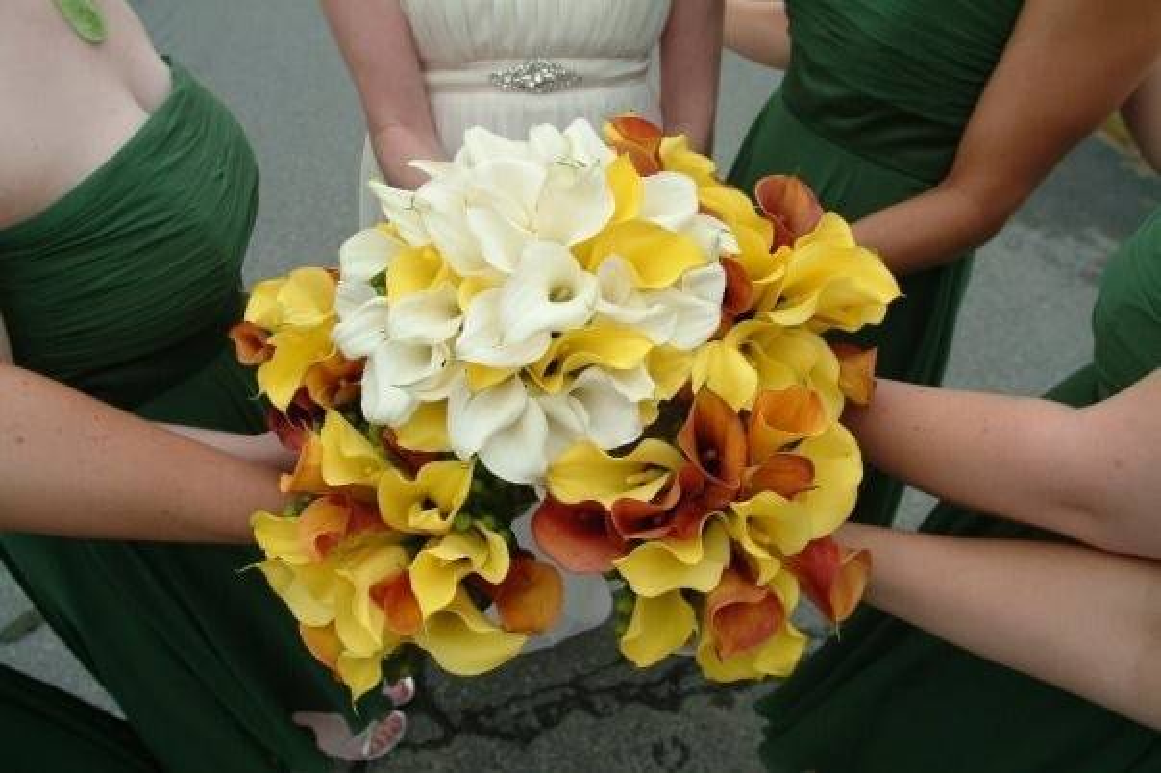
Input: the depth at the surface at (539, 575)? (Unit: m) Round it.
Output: 0.96
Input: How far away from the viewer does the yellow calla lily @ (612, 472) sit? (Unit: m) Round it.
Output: 0.91
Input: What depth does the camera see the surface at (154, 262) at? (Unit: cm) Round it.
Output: 122
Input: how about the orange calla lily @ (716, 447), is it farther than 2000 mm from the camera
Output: nope
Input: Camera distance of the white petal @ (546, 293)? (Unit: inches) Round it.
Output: 35
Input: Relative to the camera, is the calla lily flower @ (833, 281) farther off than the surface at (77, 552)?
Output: nope
